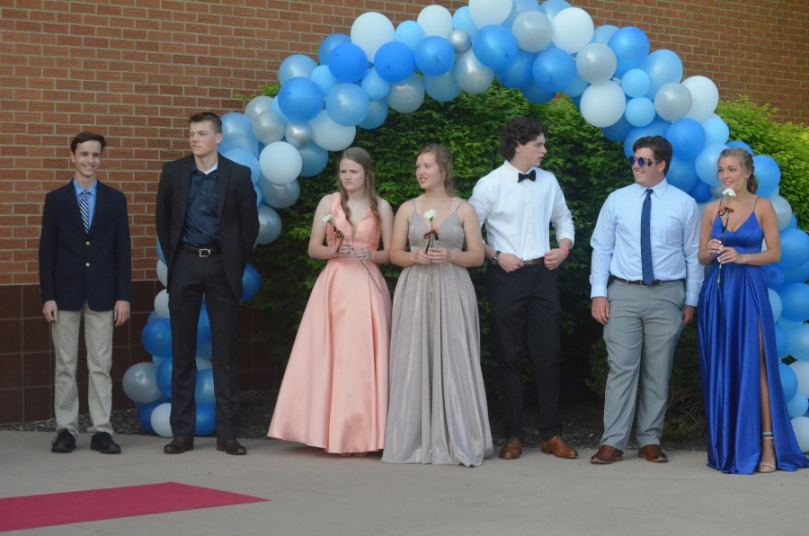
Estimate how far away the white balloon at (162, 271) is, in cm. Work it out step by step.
Endpoints: (159, 259), (166, 287)
Real span ≈ 19.2 cm
Span in the image = √((166 - 159)² + (287 - 259)²) = 29 px
Focal length ≈ 1010 px
Distance from the camera = focal length × real span / span in the image = 1010 × 19.2 / 29 = 668.7 cm
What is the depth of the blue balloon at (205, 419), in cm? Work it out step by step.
Endpoints: (205, 404), (204, 435)
Real span ≈ 20.9 cm
Span in the image = √((205 - 204)² + (435 - 404)²) = 31 px
Distance from the camera = focal length × real span / span in the image = 1010 × 20.9 / 31 = 680.9 cm
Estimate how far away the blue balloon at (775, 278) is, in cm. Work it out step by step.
Endpoints: (775, 264), (775, 290)
Real span ≈ 16.7 cm
Span in the image = 290 - 264 = 26 px
Distance from the camera = focal length × real span / span in the image = 1010 × 16.7 / 26 = 648.7 cm
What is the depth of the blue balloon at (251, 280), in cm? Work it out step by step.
Endpoints: (249, 263), (244, 301)
Real span ≈ 26.2 cm
Span in the image = √((249 - 244)² + (301 - 263)²) = 38 px
Distance from the camera = focal length × real span / span in the image = 1010 × 26.2 / 38 = 696.4 cm
